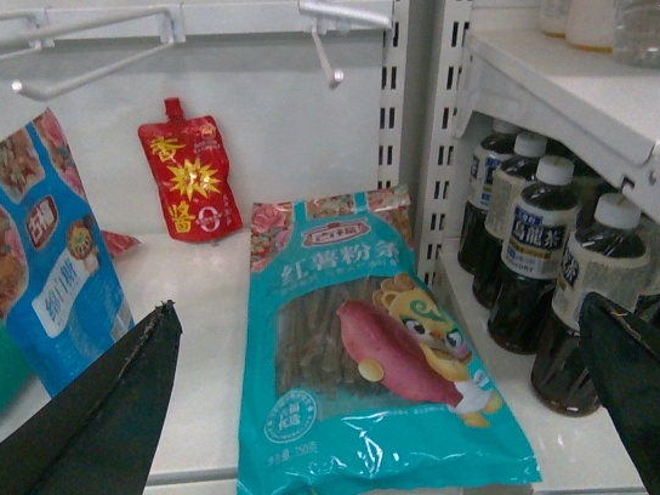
Is the colourful snack bag at x=185, y=152 to the left or right of the teal snack bag at x=368, y=391 in the image?
left
Based on the photo, is the colourful snack bag at x=185, y=152 too wide to grip with fingers that open to 16 cm? (Y/N)
N
the spot where the bottle at x=544, y=215 is: what camera-relative move (left/right, up/down, forward/back) gets the teal snack bag at x=368, y=391 there? Measure in cm. Count right and down and forward as positive.
+16.3, -13.0, +7.5
To end up at the colourful snack bag at x=185, y=152, does the teal snack bag at x=368, y=391 have to move farther from the camera or closer to it?
farther
Tell me whether the colourful snack bag at x=185, y=152 needs to go down or up in the image to reach the teal snack bag at x=368, y=391.
down
